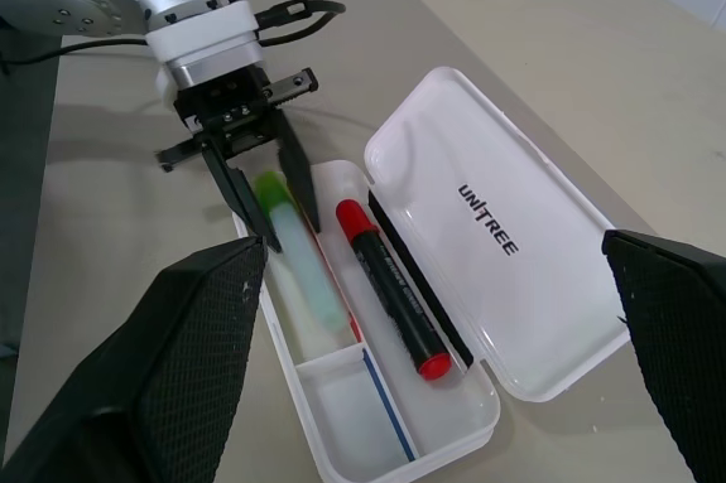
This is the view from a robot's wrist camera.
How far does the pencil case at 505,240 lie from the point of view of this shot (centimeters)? Roughly 26.4 centimeters.
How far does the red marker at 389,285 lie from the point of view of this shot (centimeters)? Roughly 27.4 centimeters.
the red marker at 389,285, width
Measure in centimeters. I'd say 1.7 centimeters.
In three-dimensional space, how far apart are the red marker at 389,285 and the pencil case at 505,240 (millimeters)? Just about 67 millimeters.
